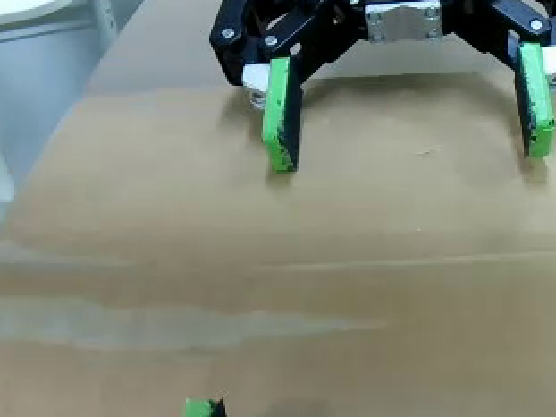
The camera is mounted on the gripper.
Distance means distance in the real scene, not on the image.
Operator: Can you measure point column 67, row 68 to point column 20, row 119? Reply in plain English.
Robot: Measured point to point, point column 67, row 68 and point column 20, row 119 are 22 centimetres apart.
Operator: I need the actual distance from point column 2, row 77 to point column 27, row 110, not the on-screen one. Reply in plain English.
Robot: The distance of point column 2, row 77 from point column 27, row 110 is about 13 centimetres.
Operator: Could you check if point column 20, row 119 is closer to the camera than 400 centimetres? True or false?
Robot: True.
Operator: How far into the scene is point column 67, row 68, counting from the camera? Reply in plain English.
Robot: Point column 67, row 68 lies at roughly 187 centimetres from the camera.
